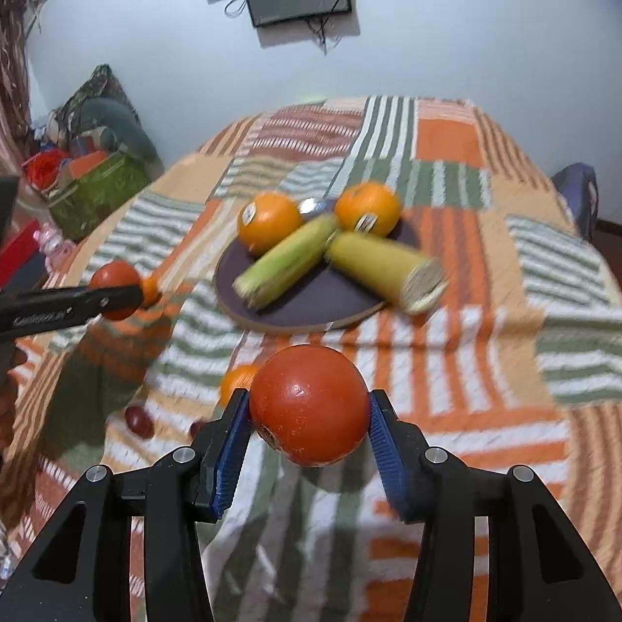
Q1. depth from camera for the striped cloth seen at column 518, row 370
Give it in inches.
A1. Depth: 6.8 in.

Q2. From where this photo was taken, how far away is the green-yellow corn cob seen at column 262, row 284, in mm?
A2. It's roughly 232 mm from the lens.

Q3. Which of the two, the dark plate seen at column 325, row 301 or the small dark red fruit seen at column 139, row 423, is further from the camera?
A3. It would be the dark plate.

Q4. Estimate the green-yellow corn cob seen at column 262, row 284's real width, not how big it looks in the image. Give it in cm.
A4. 3.5 cm or so.

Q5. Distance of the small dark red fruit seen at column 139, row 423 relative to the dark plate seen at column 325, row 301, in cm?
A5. Straight line: 16.7 cm.

